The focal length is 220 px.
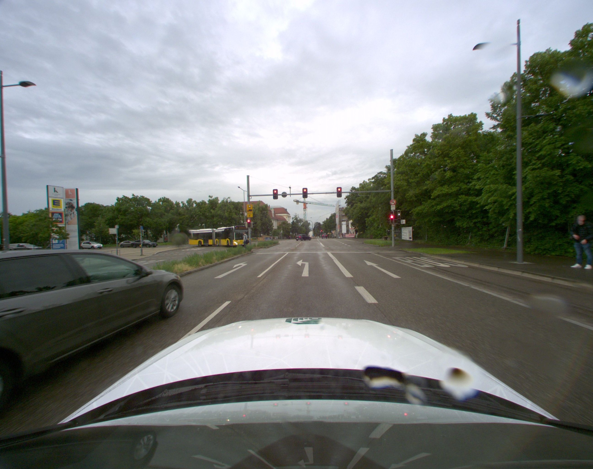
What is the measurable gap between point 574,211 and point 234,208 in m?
75.8

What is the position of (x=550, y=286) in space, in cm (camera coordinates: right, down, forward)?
(703, 149, 624)

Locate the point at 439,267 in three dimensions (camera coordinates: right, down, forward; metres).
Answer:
(5.97, 1.47, 9.56)

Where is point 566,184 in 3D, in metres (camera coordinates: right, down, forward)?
(12.32, -2.24, 10.30)

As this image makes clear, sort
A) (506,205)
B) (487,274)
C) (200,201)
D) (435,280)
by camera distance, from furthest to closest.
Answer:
(200,201), (506,205), (487,274), (435,280)

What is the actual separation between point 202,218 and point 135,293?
71491 millimetres

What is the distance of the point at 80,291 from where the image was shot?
2.63 metres

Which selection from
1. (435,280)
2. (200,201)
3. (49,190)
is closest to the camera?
(435,280)

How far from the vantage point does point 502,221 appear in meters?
12.8

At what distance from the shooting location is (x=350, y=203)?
61.4m

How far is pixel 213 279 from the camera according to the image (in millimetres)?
7941

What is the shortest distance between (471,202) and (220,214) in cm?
6123

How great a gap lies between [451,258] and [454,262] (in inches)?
19.4

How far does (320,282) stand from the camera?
275 inches

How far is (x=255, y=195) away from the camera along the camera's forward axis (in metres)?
23.6

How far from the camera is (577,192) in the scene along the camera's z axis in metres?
9.91

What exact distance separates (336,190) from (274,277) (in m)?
16.7

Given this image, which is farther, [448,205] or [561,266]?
[448,205]

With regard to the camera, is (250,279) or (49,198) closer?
(250,279)

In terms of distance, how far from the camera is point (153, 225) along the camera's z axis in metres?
59.8

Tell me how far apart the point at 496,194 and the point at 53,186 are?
50.9m

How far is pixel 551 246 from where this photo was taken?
11.6 metres

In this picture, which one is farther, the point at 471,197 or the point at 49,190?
the point at 49,190
